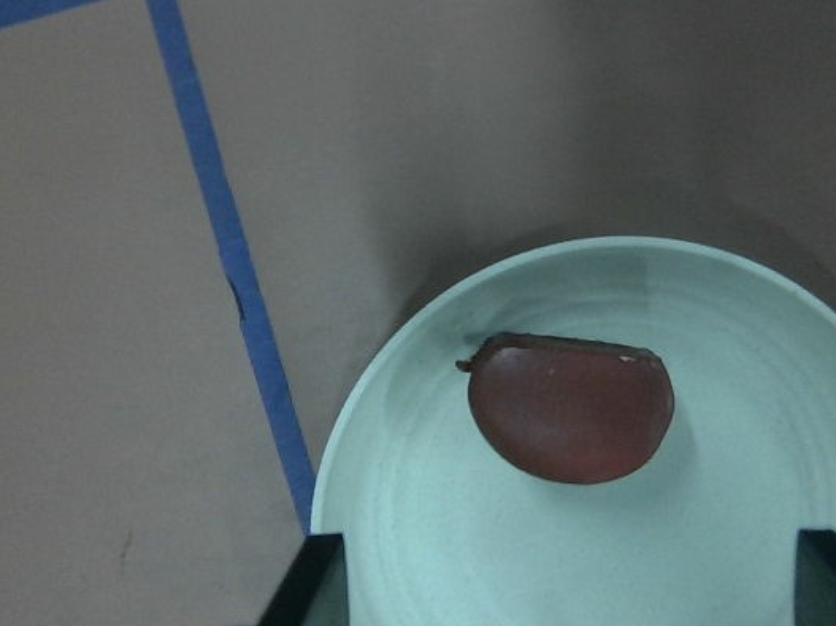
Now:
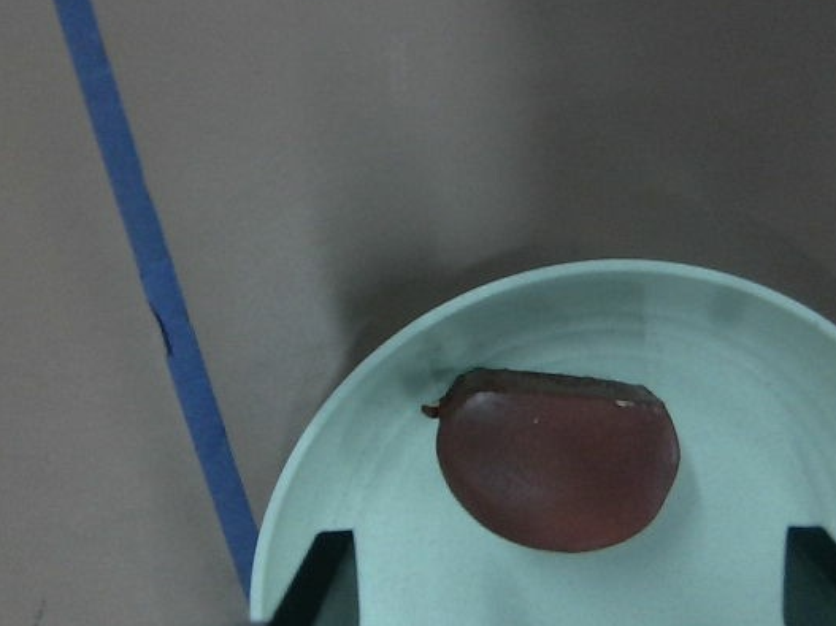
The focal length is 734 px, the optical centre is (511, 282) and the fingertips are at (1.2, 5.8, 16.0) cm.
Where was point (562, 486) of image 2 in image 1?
[575, 427]
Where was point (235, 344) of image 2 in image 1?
[298, 311]
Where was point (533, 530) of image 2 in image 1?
[550, 464]
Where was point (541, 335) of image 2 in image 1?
[559, 304]
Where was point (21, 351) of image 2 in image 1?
[117, 316]
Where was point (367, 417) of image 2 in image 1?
[408, 373]
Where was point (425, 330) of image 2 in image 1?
[458, 297]
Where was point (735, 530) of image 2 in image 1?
[728, 478]
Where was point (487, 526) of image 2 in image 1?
[511, 461]
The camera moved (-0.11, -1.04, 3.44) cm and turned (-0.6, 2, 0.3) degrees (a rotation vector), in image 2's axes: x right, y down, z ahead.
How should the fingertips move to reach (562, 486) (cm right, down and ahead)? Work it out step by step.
In image 1: (575, 427)
Lens distortion: small
With the camera's turn undone = (575, 427) rotated by (0.6, -2, -0.3) degrees = (550, 418)
Disparity in y = 418 − 486 = -68 px
Pixels from centre = 418 − 282 = 136 px
Depth = (focal length × move down − pixels from centre × move ahead) ÷ disparity = (734 × (-1.04) − 136 × 3.44) ÷ (-68) = (-763.36 − 467.84) ÷ (-68) = -1231.2 ÷ (-68) = 18.1 cm
Right of the camera = (x − centre x) × depth ÷ focal length = (562 − 511) × 18.1 ÷ 734 = 1.3 cm
Down from the camera = (y − centre y) × depth ÷ focal length = (486 − 282) × 18.1 ÷ 734 = 5.0 cm
Offset = (right, down, depth) − fingertips = (1.3, 5.0, 18.1) − (1.2, 5.8, 16.0) = (0.1, -0.8, 2.1) cm
Is that point where the fingertips would close? no
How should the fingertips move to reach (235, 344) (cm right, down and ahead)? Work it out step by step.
In image 1: (298, 311)
Lens distortion: small
With the camera's turn undone = (298, 311) rotated by (0.6, -2, -0.3) degrees = (270, 305)
Disparity in y = 305 − 344 = -39 px
Pixels from centre = 305 − 282 = 23 px
Depth = (focal length × move down − pixels from centre × move ahead) ÷ disparity = (734 × (-1.04) − 23 × 3.44) ÷ (-39) = (-763.36 − 79.12) ÷ (-39) = -842.48 ÷ (-39) = 21.6 cm
Right of the camera = (x − centre x) × depth ÷ focal length = (235 − 511) × 21.6 ÷ 734 = -8.1 cm
Down from the camera = (y − centre y) × depth ÷ focal length = (344 − 282) × 21.6 ÷ 734 = 1.8 cm
Offset = (right, down, depth) − fingertips = (-8.1, 1.8, 21.6) − (1.2, 5.8, 16.0) = (-9.3, -4.0, 5.6) cm
Is that point where the fingertips would close? no
